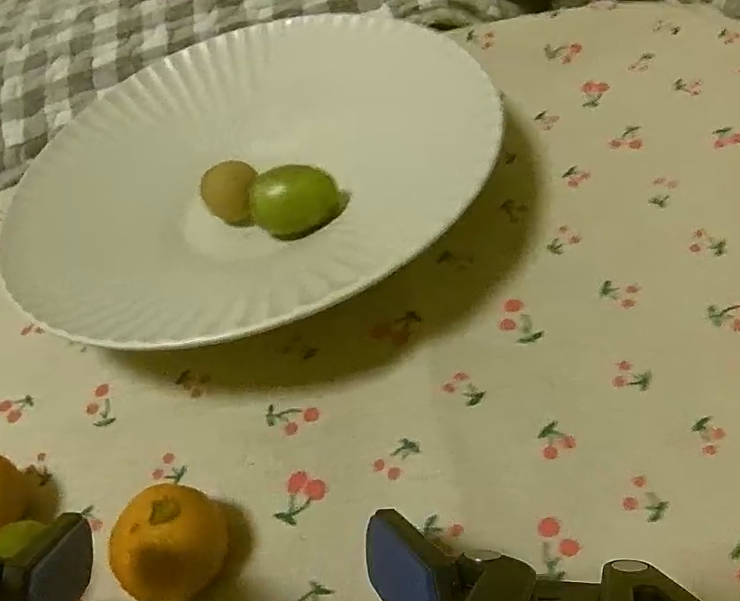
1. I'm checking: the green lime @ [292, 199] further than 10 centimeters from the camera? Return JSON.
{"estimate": true}
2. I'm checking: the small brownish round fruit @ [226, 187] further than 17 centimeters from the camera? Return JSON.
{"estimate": true}
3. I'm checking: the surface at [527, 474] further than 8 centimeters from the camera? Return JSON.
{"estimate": true}
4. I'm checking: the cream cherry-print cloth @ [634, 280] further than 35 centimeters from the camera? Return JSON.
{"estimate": false}
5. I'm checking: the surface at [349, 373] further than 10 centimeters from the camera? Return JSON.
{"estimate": true}
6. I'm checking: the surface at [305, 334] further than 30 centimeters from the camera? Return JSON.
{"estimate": false}
